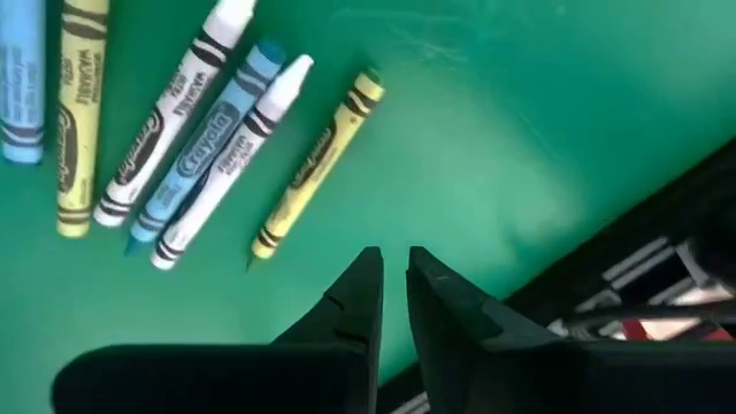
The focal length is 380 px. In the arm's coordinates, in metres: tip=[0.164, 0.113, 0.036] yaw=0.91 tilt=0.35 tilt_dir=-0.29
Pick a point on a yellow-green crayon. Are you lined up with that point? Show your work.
Yellow-green crayon: at (81, 143)
Where the gripper would land: (380, 184)
Offset right in the image ≈ -0.087 m
Offset up in the image ≈ 0.031 m
Image right, in the arm's axes = (cos(yaw), sin(yaw)) = (cos(0.91), sin(0.91)) = (0.614, 0.790)
Image up, in the arm's axes = (-sin(yaw), cos(yaw)) = (-0.790, 0.614)
Move = offset right × image right + offset up × image up = -0.087 × (0.614, 0.790) + 0.031 × (-0.790, 0.614) = (-0.078, -0.050) m
Goal = tip + move = (0.164, 0.113) + (-0.078, -0.050) = (0.086, 0.063) m
Length of the move = √((-0.078)² + (-0.050)²) = 0.093 m
Lined up (within 0.02 m)? 0.093 ≥ 0.02, so no
